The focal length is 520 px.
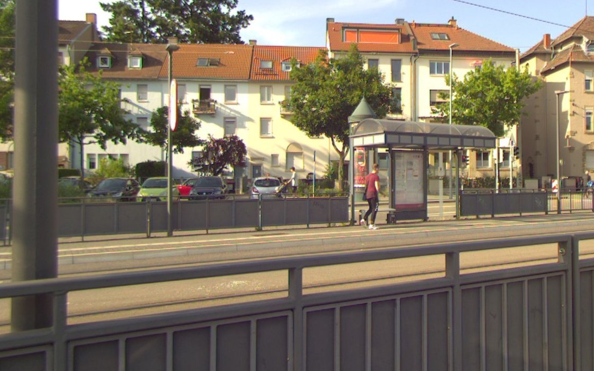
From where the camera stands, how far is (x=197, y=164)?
4417 cm

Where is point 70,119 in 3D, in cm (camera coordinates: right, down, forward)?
(-998, -286, 2413)

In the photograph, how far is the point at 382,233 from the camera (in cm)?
1250

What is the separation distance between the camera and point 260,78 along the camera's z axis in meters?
48.5

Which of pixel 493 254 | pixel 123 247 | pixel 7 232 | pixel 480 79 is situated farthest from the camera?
pixel 480 79

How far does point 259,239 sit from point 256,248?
48 cm

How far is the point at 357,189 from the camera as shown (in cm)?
1373

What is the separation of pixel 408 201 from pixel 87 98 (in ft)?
53.1

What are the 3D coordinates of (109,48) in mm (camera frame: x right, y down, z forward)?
(-17876, -12706, 51354)

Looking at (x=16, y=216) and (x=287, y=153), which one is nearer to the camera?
(x=16, y=216)

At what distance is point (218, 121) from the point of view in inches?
1913

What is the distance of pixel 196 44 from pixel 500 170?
104ft

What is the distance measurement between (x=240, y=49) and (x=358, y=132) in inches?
1543

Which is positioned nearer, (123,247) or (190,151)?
(123,247)

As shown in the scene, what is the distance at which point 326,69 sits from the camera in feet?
129

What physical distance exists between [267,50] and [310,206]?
128 ft

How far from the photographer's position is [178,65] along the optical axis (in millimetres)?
49095

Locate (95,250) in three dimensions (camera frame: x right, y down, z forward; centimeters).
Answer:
(-362, 112, 992)

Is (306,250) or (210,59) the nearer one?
(306,250)

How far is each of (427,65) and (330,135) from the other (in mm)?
17821

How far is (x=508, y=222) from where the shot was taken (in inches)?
565

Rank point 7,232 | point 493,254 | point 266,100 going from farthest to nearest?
point 266,100 → point 7,232 → point 493,254

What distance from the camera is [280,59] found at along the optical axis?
49.3 meters
